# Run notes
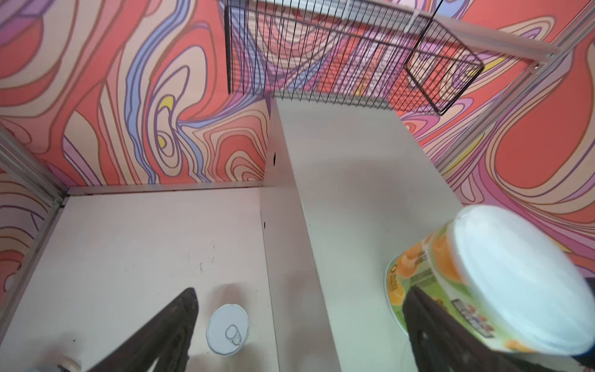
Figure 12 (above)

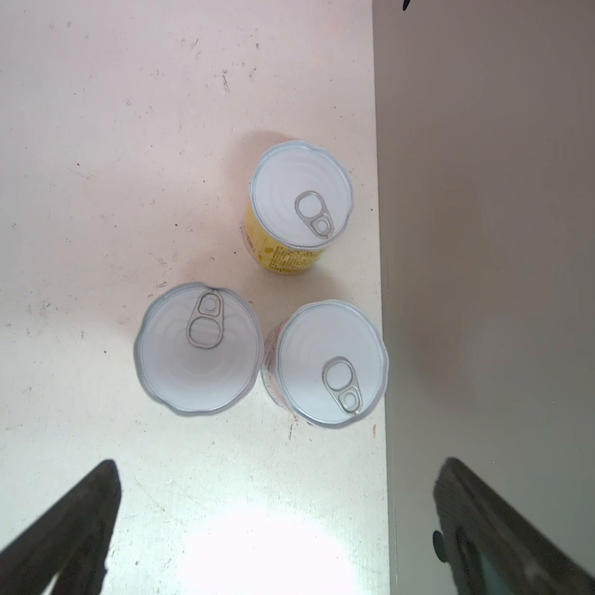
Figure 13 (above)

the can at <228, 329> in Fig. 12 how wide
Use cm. 7.4cm
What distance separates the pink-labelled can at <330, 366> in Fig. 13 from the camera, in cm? 20.8cm
